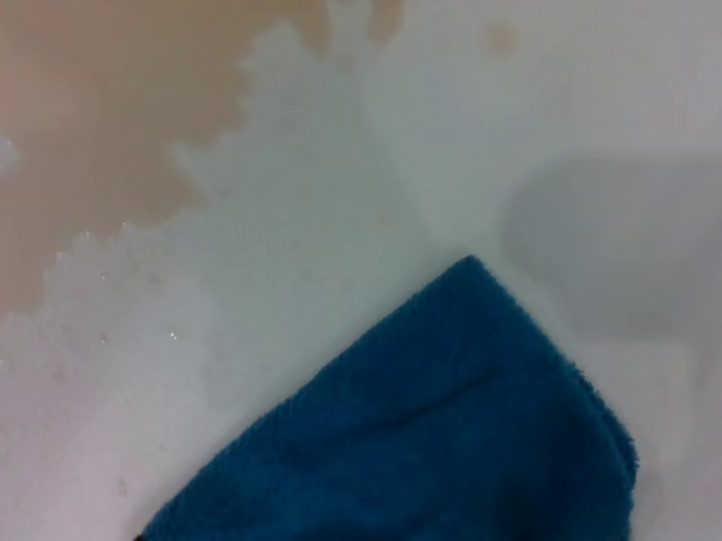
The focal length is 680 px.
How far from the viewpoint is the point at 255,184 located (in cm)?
18.4

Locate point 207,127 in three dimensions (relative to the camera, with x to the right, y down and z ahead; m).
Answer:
(-0.044, -0.039, 0.185)

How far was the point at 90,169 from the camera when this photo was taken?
181 mm

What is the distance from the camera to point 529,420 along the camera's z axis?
189 millimetres

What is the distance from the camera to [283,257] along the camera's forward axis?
0.597 feet

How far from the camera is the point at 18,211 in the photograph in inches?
7.00

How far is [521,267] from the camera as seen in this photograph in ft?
0.616

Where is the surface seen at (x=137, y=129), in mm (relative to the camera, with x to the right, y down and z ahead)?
(-62, -38, 183)

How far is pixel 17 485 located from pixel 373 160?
125 mm

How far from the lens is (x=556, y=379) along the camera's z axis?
187mm

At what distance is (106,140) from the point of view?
182 millimetres

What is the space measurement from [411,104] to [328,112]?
23 mm

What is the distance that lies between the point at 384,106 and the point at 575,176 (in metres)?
0.057

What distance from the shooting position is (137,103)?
184mm

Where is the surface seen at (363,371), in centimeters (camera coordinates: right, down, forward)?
(-0.1, 2.7, 18.5)

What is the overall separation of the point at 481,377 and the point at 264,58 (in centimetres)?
10.6

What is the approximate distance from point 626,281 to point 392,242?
6.6 centimetres

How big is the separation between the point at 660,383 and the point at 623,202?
51 millimetres
